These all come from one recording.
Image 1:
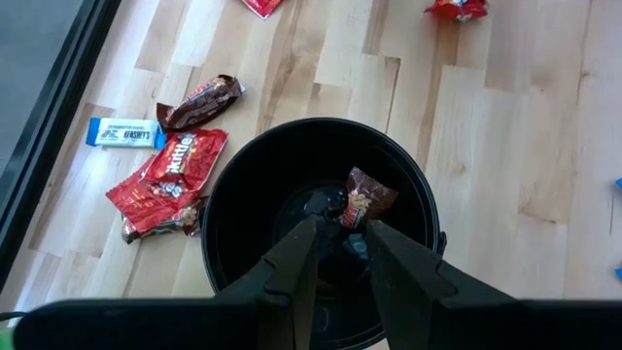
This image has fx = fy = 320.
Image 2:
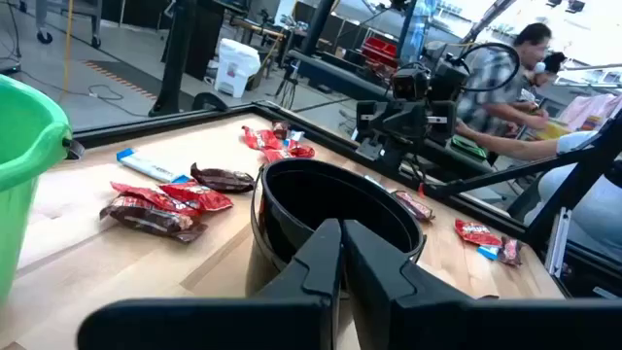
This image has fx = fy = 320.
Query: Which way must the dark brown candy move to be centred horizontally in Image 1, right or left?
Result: right
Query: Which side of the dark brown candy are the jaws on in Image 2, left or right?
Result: right
